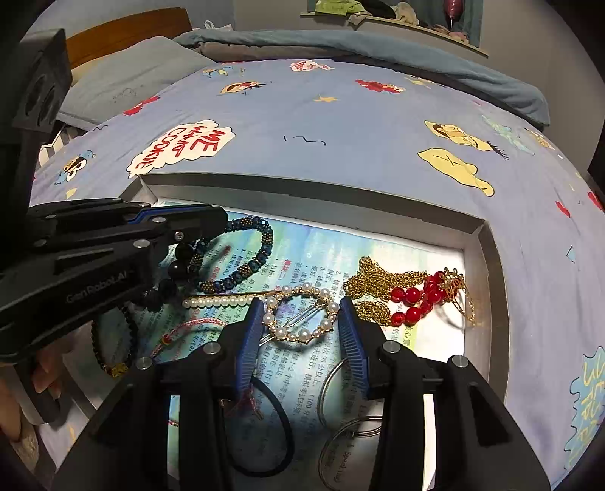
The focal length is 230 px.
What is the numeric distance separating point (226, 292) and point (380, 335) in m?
0.094

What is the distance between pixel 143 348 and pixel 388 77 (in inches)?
32.49

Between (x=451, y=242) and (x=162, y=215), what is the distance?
17.4 cm

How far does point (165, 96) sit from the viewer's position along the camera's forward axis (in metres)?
0.478

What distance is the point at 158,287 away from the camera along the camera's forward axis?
5.37 inches

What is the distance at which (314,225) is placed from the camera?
16.3 cm

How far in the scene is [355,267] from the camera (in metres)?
0.141

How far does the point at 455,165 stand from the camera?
0.713 ft

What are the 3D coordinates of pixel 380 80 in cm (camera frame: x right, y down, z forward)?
(22.8, -46.7, 49.7)

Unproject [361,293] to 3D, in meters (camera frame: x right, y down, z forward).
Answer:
(0.036, 0.027, 0.130)

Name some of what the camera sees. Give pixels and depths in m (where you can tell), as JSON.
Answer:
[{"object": "tray", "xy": [492, 271], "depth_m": 0.100}, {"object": "gold chain", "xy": [370, 275]}, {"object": "red beads", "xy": [411, 293], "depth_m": 0.122}, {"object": "page", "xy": [321, 257], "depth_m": 0.148}, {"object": "pearl hair clip", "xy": [281, 333], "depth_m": 0.115}, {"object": "ring-hung tag", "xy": [342, 467]}]

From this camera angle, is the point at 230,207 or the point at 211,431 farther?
the point at 230,207

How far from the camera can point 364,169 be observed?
21.0cm

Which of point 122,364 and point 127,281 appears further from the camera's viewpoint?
point 122,364

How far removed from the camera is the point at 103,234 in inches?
2.76

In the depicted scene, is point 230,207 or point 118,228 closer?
point 118,228

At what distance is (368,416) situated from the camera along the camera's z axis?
0.285 feet
